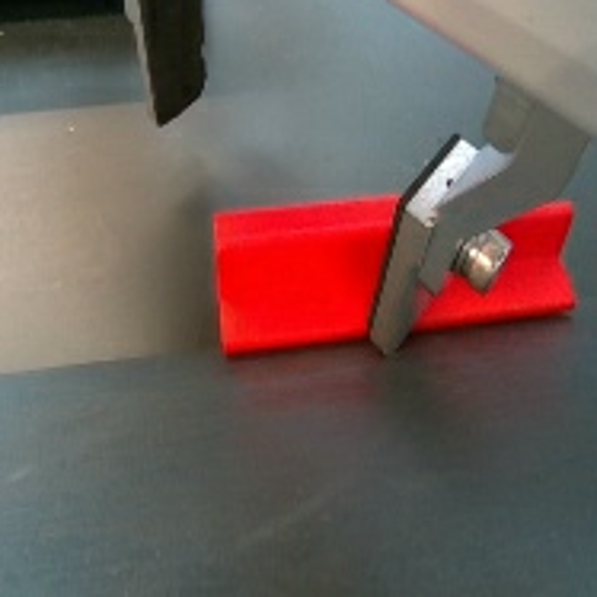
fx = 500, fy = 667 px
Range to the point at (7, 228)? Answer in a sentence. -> Looking through the camera, the point at (7, 228) is about 16.4 cm away.
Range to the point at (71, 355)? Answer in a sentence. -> Looking through the camera, the point at (71, 355) is about 14.8 cm away.
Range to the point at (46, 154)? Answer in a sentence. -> Looking through the camera, the point at (46, 154) is about 17.8 cm away.
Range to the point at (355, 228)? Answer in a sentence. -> Looking through the camera, the point at (355, 228) is about 13.8 cm away.
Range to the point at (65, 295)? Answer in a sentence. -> Looking through the camera, the point at (65, 295) is about 15.6 cm away.
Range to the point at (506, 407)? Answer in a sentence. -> Looking through the camera, the point at (506, 407) is about 10.8 cm away.
